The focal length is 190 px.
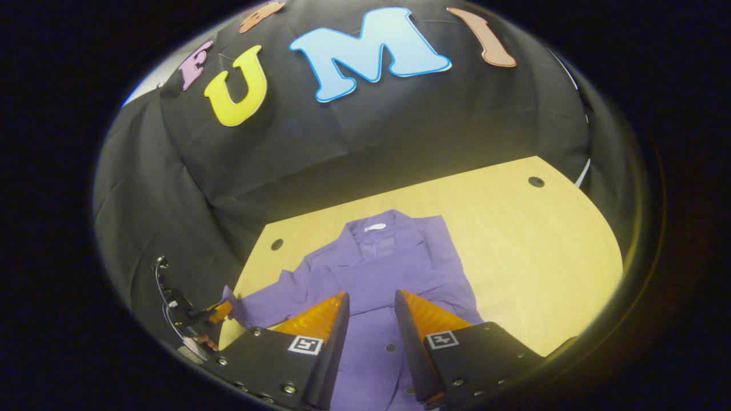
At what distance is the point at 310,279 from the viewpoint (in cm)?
39.4

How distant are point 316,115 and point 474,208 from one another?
500mm

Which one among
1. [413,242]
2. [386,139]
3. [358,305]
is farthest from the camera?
[386,139]

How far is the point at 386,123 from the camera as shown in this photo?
43.2 centimetres

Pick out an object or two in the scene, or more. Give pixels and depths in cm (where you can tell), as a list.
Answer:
- pale wooden desk [531,251]
- garment [377,285]: 32.3 cm

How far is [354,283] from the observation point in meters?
0.344

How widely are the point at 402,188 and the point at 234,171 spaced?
0.645 m

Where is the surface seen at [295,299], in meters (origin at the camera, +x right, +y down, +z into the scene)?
(-0.162, 0.231, 0.350)

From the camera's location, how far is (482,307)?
0.220 meters

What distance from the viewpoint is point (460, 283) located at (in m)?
0.265

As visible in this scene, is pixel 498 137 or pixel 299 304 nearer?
pixel 299 304

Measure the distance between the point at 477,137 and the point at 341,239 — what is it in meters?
0.509

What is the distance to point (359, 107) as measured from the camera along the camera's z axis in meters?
0.405

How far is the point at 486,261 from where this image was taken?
0.288 meters

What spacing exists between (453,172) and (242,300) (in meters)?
0.784

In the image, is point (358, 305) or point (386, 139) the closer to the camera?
point (358, 305)

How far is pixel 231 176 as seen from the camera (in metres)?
0.582

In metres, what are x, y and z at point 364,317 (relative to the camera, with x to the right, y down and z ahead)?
(-0.004, 0.219, 0.277)
